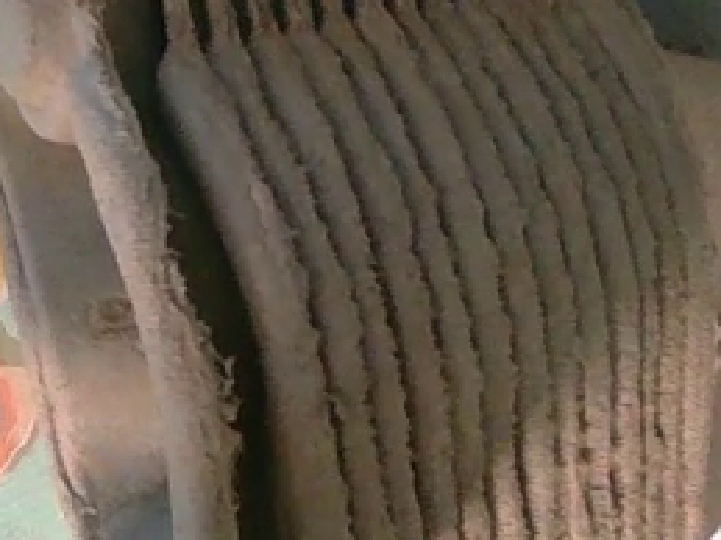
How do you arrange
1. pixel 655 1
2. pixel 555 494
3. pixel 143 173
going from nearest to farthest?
pixel 143 173 → pixel 555 494 → pixel 655 1

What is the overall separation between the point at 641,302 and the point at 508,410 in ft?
0.069

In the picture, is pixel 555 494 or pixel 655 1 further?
pixel 655 1

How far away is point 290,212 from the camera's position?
10.0 cm

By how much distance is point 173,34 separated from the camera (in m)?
0.101

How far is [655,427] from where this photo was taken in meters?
0.124

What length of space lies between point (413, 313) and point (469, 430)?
1.4cm

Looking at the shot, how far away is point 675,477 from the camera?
0.415 ft

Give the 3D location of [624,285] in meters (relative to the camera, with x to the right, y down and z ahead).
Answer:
(0.028, 0.002, 0.118)

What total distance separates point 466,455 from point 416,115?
0.034 metres

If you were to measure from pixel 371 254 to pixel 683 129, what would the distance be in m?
0.044

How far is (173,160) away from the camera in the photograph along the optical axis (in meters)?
0.100

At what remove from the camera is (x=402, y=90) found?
10.9 cm

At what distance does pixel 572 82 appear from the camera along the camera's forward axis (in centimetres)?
12.0

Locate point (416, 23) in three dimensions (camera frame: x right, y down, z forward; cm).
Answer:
(0.6, -2.5, 11.2)

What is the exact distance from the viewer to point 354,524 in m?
0.106

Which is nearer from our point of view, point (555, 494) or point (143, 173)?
point (143, 173)

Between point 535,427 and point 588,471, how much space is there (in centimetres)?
1.0

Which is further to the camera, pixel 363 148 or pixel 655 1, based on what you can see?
pixel 655 1

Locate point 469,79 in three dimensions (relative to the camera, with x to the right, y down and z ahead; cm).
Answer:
(1.1, -2.0, 11.4)

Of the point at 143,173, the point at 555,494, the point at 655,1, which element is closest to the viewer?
the point at 143,173

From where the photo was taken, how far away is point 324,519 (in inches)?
4.08
